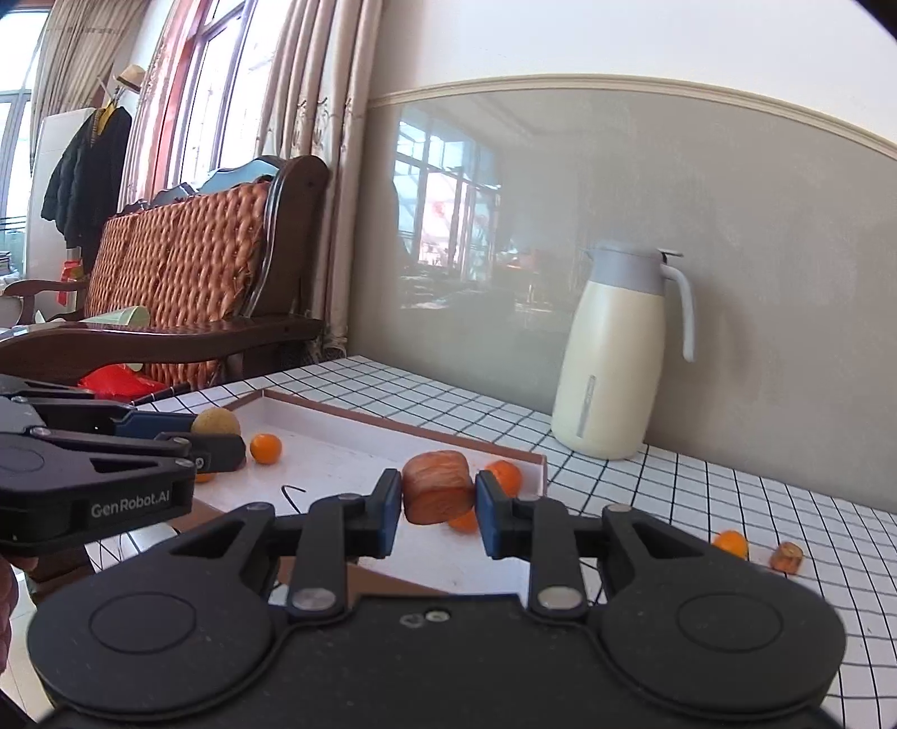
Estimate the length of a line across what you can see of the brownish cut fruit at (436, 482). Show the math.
Actual size ≈ 2.6 cm
Endpoints: (433, 451), (442, 522)
Size in pixels = sqrt((442 - 433)^2 + (522 - 451)^2) = 72 px
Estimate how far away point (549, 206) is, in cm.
61.1
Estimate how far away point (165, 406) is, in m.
0.47
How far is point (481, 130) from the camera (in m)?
0.64
